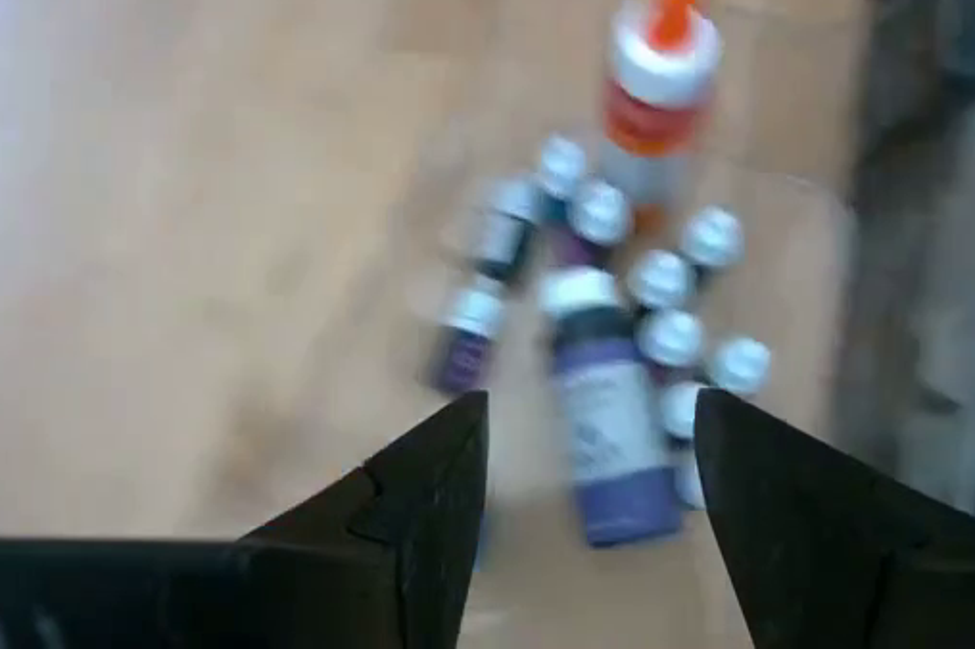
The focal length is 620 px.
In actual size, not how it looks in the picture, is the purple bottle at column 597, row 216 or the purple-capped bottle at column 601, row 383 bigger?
The purple-capped bottle
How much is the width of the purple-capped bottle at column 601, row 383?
32 mm
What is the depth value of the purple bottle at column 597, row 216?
222 mm
